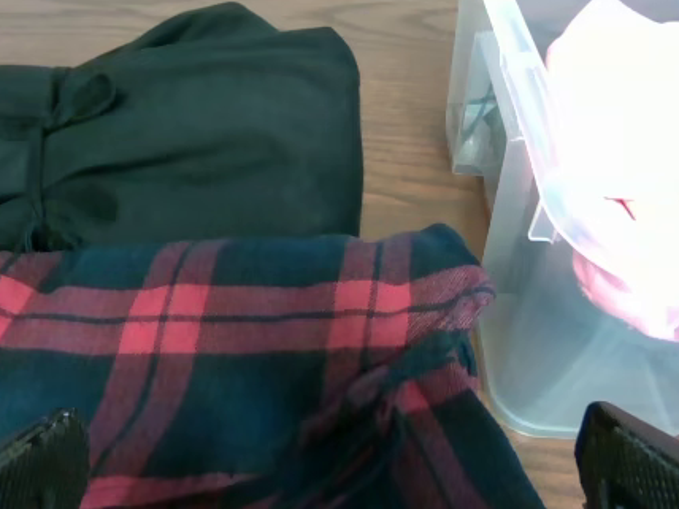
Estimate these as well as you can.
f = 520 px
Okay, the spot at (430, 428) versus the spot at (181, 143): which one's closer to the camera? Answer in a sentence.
The nearer one is the spot at (430, 428).
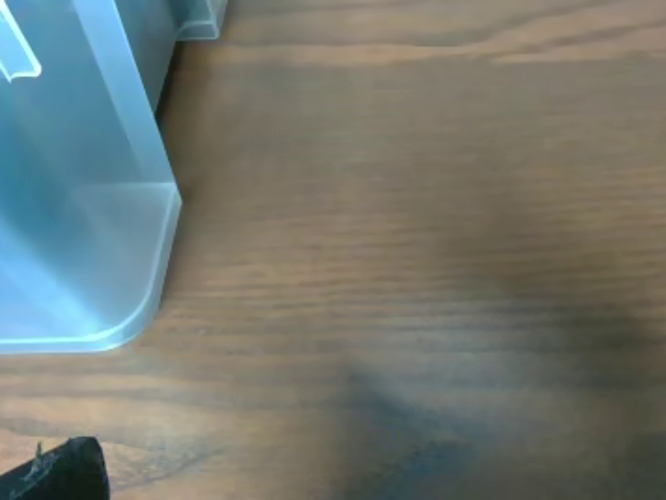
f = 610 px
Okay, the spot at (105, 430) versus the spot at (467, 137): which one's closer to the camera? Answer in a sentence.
The nearer one is the spot at (105, 430).
